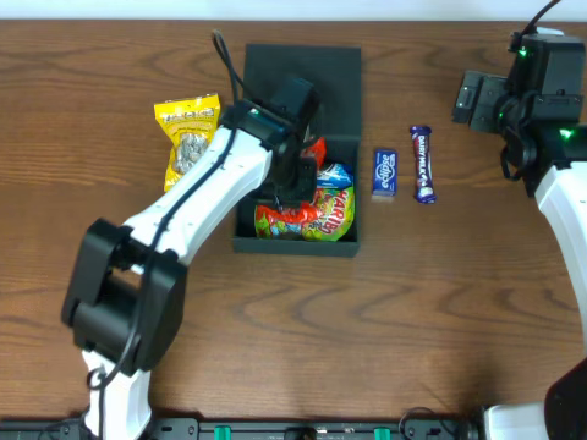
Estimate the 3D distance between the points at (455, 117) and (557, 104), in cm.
17.8
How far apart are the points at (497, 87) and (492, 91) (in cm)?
0.7
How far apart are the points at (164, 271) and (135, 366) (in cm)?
9.7
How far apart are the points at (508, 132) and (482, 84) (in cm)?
9.9
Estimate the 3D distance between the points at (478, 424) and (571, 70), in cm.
43.1
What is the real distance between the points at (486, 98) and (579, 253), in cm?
27.5
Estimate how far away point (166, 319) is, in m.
0.487
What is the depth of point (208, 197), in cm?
52.4
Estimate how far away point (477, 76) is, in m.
0.700
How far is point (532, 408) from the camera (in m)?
0.566
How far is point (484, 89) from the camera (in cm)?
68.6
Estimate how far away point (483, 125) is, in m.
0.704
